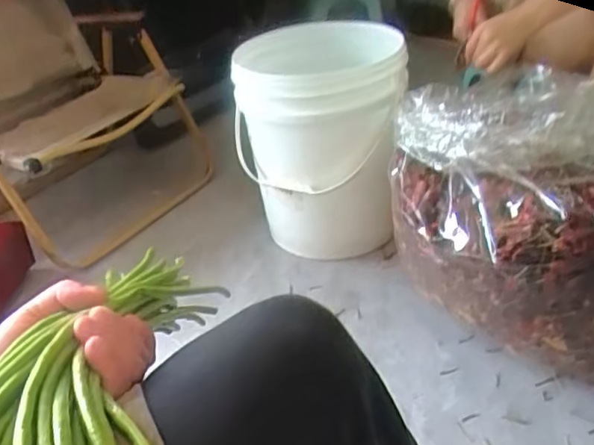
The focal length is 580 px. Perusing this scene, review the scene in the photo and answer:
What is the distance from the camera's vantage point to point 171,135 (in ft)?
5.418

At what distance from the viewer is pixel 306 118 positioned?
3.105 ft

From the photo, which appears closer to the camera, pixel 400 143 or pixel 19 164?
pixel 400 143

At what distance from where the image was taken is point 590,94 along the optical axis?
657mm

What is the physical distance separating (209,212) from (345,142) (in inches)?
18.29

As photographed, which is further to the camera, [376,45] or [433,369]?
[376,45]

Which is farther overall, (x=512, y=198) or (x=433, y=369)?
(x=433, y=369)

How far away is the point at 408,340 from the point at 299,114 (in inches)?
16.20

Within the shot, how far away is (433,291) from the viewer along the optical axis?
2.889 ft

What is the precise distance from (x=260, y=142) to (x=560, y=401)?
618 mm

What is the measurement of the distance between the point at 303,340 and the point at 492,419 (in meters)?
0.588

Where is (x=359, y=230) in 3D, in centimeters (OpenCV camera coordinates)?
(12.0, 1.5, 113.0)

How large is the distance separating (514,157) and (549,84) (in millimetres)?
204

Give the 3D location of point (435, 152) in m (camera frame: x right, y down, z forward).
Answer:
(0.178, -0.090, 0.754)

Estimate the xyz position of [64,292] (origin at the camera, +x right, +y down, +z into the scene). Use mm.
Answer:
(-153, 46, 385)

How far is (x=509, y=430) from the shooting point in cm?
80.9

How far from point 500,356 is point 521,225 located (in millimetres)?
315

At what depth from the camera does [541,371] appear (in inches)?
34.82

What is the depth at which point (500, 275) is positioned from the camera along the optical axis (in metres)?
0.730

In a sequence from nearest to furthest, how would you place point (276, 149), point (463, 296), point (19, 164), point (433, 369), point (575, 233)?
1. point (575, 233)
2. point (463, 296)
3. point (433, 369)
4. point (276, 149)
5. point (19, 164)

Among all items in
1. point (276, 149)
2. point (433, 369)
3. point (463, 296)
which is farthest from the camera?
point (276, 149)

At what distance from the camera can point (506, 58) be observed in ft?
2.982

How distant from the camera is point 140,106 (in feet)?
3.980
